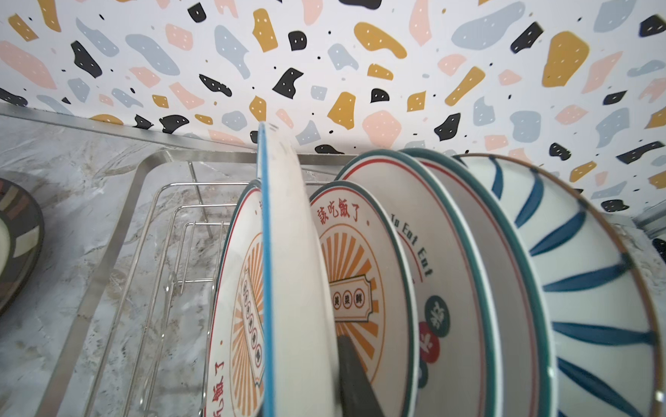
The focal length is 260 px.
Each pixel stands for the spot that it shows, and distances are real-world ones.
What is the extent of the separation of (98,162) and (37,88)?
160mm

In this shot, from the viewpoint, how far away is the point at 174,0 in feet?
0.87

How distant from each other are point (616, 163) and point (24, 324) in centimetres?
75.0

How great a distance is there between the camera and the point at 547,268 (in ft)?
0.50

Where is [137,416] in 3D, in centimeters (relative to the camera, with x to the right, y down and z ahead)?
(-16.5, 16.3, 20.8)

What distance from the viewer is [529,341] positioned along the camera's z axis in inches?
3.81

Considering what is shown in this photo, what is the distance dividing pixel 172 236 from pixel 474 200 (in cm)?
31.4

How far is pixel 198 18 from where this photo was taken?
278 mm

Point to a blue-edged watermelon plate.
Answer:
[292, 254]

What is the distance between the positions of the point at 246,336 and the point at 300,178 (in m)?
0.15

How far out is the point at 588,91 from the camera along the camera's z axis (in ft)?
1.06

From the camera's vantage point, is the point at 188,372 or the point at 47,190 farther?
the point at 47,190

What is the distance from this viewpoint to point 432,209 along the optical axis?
0.12 m

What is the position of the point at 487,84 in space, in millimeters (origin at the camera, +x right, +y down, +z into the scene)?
(189, -144, 324)

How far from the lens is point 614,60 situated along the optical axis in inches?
11.69

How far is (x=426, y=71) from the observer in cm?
31.5

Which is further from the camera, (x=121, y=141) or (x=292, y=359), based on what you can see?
(x=121, y=141)

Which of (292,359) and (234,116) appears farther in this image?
(234,116)
